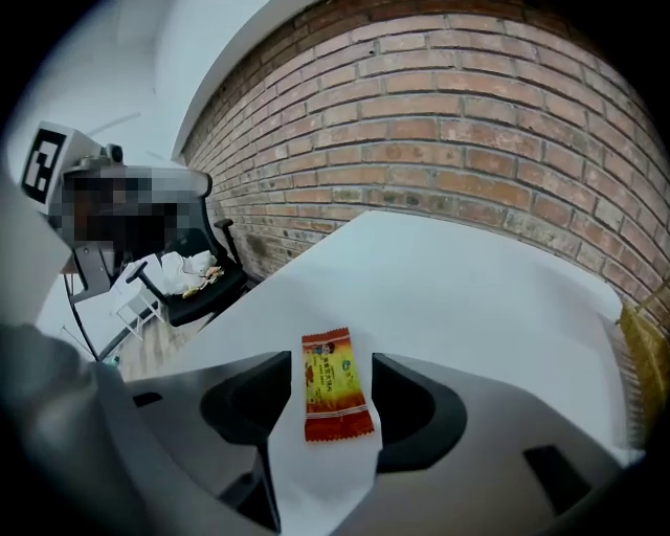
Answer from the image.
**What distance is the point at (x=442, y=153) from the camera at? I need it in centimetres. A rough figure will do. Answer in JSON.**
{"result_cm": 26}

**What's the length of the vector from the point at (x=321, y=273) to the packet seen at (x=334, y=388)? I need it in centimetres. A rough figure will do. Answer in JSON.**
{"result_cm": 14}

**What's the distance to the point at (x=233, y=152) from the camera position? I need it in centimetres. A rough figure will do. Answer in JSON.**
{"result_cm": 62}

**checking depth order, the point at (x=443, y=158) or the packet seen at (x=334, y=388) nearer the camera? Answer in JSON.**
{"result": "packet seen at (x=334, y=388)"}

